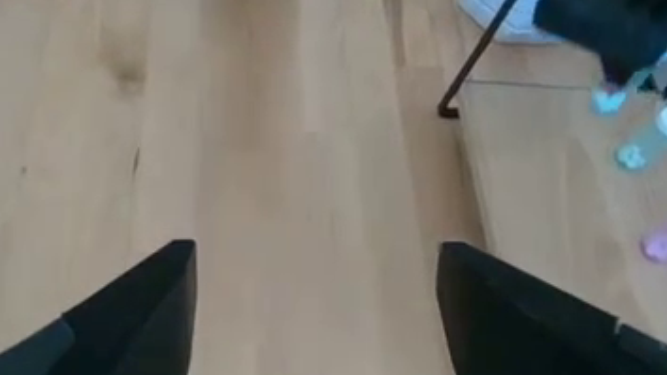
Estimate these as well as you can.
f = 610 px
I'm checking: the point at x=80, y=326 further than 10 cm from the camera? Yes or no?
no
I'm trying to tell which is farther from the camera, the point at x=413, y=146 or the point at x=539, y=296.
the point at x=413, y=146
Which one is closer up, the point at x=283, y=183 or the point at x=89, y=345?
the point at x=89, y=345
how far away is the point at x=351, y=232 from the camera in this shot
51.2 cm
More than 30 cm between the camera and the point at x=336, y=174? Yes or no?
yes
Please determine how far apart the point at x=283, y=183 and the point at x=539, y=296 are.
43.9 cm
